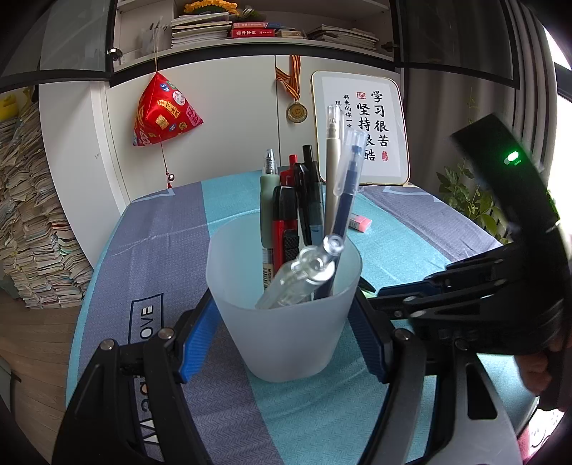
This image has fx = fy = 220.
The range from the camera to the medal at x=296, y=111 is 60.4 centimetres.
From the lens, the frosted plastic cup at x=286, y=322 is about 8.1 centimetres away.
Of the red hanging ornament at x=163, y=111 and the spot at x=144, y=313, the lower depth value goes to the spot at x=144, y=313.
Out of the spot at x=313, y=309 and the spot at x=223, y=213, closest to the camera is the spot at x=313, y=309.
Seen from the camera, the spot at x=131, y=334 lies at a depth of 14.5 centimetres.
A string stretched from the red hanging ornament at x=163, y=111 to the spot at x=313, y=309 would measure 51.0 centimetres.
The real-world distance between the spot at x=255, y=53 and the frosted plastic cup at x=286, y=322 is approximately 69.9 centimetres.
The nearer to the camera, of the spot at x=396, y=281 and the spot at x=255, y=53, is the spot at x=396, y=281.
